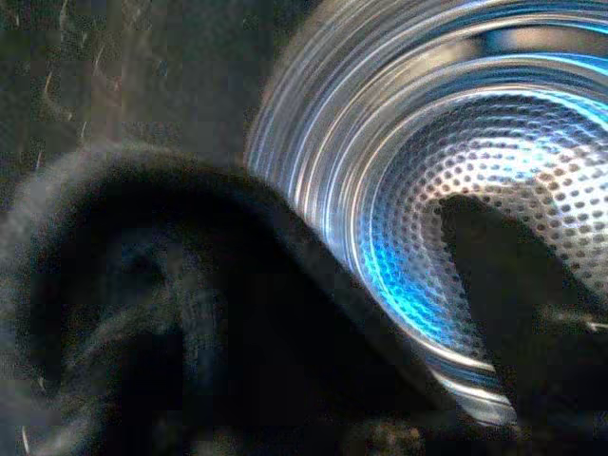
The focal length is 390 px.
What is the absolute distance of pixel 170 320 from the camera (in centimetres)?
6.8

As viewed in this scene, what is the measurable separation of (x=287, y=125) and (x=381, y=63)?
13.1 centimetres

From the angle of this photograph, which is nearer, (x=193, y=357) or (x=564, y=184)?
(x=193, y=357)

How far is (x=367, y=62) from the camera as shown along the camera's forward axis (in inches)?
17.72

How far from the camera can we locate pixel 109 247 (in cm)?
7.5

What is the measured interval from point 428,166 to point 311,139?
0.14 m

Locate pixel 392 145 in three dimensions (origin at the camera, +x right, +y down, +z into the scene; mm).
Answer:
(108, -95, 469)

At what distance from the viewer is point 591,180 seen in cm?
34.4

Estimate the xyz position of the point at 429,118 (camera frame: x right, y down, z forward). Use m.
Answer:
(0.133, -0.112, 0.408)

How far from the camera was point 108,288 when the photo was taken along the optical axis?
7.1 centimetres

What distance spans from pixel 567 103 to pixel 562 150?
0.05 meters

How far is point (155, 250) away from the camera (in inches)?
2.93

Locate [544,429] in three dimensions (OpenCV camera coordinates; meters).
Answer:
(0.045, 0.039, 0.072)

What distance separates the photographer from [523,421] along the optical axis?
0.252 feet

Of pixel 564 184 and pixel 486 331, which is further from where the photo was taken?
pixel 564 184

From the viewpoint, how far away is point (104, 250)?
75 millimetres

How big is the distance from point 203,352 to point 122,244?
0.03 meters

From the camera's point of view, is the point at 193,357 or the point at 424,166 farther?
the point at 424,166

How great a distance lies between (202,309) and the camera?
6.8 centimetres

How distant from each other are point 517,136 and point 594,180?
0.10 m
